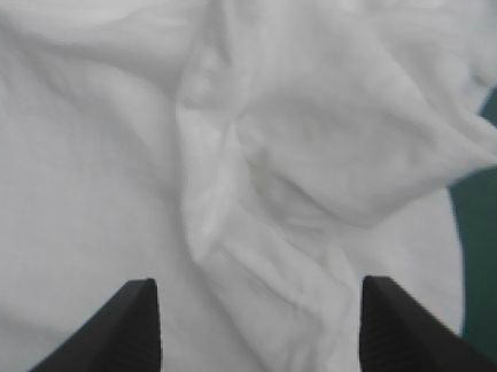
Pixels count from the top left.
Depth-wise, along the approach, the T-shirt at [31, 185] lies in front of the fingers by 13 cm.
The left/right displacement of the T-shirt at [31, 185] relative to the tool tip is 10 cm left.
